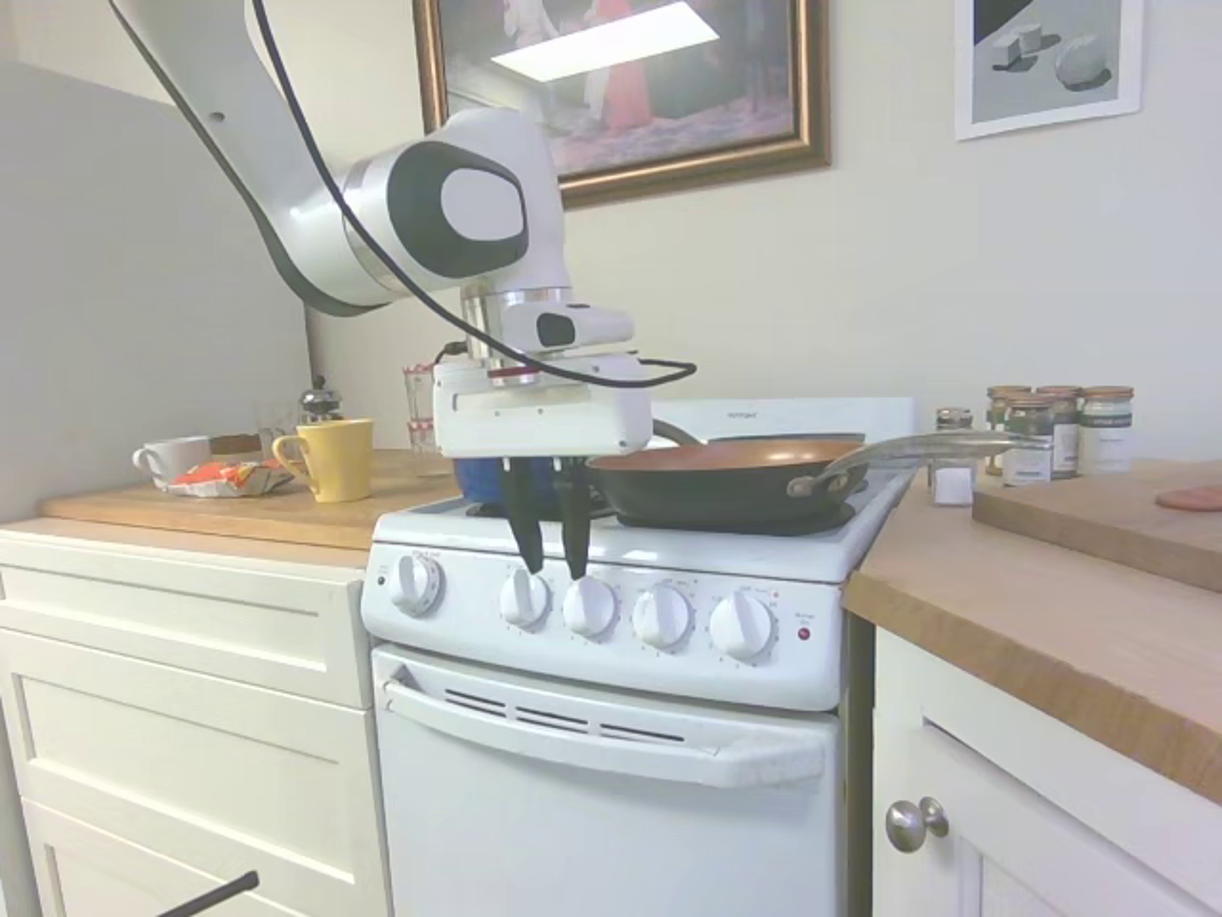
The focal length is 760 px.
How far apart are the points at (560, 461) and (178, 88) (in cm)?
34.2
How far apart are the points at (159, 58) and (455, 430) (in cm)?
31.3
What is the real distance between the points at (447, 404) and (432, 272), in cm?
17.0
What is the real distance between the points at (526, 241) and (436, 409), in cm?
18.4
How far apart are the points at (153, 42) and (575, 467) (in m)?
0.369
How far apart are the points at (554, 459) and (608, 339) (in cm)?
10.7
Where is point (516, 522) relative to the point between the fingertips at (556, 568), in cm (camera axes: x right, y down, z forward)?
-3.3, -3.7, 0.0
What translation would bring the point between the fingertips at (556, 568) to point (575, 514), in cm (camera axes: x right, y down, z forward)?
1.7, -4.6, -2.9
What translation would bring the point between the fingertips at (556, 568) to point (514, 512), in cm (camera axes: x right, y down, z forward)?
-3.4, -4.5, 0.0
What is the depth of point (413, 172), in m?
0.457
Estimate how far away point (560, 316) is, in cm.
53.1
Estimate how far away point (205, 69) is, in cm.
45.7
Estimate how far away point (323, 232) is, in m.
0.496
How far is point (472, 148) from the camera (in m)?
0.505
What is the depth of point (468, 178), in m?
0.476
